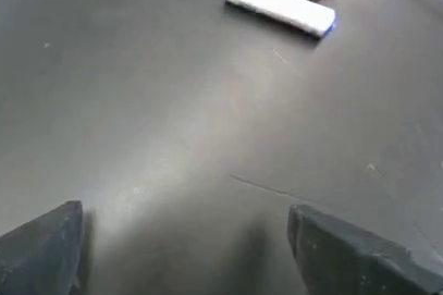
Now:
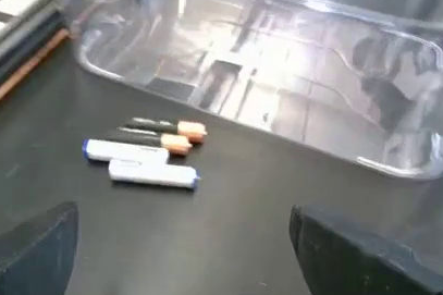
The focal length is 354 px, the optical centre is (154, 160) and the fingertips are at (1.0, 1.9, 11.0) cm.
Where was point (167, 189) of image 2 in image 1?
[290, 32]
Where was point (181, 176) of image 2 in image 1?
[314, 19]
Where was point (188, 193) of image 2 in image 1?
[313, 42]
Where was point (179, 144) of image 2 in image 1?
out of view
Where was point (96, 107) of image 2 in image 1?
out of view
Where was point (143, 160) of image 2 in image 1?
out of view
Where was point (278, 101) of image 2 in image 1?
out of view
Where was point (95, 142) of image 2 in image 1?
out of view
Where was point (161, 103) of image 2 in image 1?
out of view
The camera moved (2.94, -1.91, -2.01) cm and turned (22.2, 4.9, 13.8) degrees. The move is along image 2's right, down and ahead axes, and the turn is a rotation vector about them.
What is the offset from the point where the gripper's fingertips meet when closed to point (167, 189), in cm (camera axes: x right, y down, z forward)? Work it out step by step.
Same point in image 1: (290, 32)
Lens distortion: small
Without the rotation = (290, 32) rotated by (-22.2, -4.9, -13.8) degrees = (233, 152)
Shift in x = 233 - 167 = 66 px
Pixels from centre = 233 - 154 = 79 px
Depth = (focal length * move right - pixels from centre * move ahead) / shift = (354 * 2.94 - 79 * (-2.01)) / 66 = (1040.76 - (-158.79)) / 66 = 1199.55 / 66 = 18.2 cm
Right of the camera = (x - centre x) * depth / focal length = (167 - 154) * 18.2 / 354 = 0.7 cm
Down from the camera = (y - centre y) * depth / focal length = (189 - 160) * 18.2 / 354 = 1.5 cm
From the fingertips = (right, down, depth) - fingertips = (0.7, 1.5, 18.2) - (1.0, 1.9, 11.0) = (-0.3, -0.4, 7.2) cm
If I closed now, would that point be between the fingertips? no
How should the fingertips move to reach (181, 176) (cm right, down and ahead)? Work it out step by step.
Same point in image 1: (314, 19)
Lens distortion: small
Without the rotation = (314, 19) rotated by (-22.2, -4.9, -13.8) degrees = (249, 138)
Shift in x = 249 - 181 = 68 px
Pixels from centre = 249 - 154 = 95 px
Depth = (focal length * move right - pixels from centre * move ahead) / shift = (354 * 2.94 - 95 * (-2.01)) / 68 = (1040.76 - (-190.95)) / 68 = 1231.71 / 68 = 18.1 cm
Right of the camera = (x - centre x) * depth / focal length = (181 - 154) * 18.1 / 354 = 1.4 cm
Down from the camera = (y - centre y) * depth / focal length = (176 - 160) * 18.1 / 354 = 0.8 cm
From the fingertips = (right, down, depth) - fingertips = (1.4, 0.8, 18.1) - (1.0, 1.9, 11.0) = (0.4, -1.1, 7.1) cm
If I closed now, would that point be between the fingertips? no
